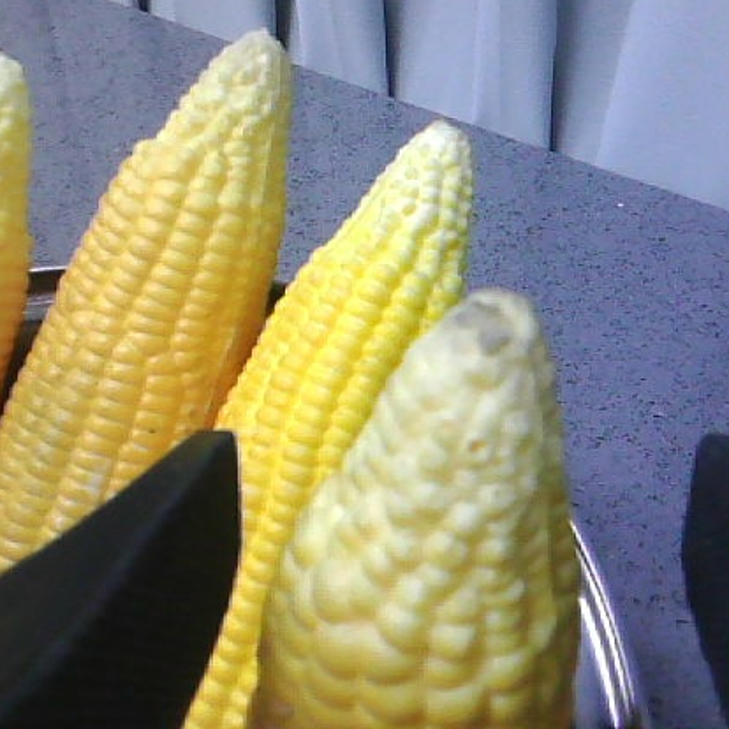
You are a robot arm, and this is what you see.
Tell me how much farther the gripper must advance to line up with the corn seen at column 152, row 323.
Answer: Looks like 6.3cm.
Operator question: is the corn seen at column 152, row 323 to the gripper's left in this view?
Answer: yes
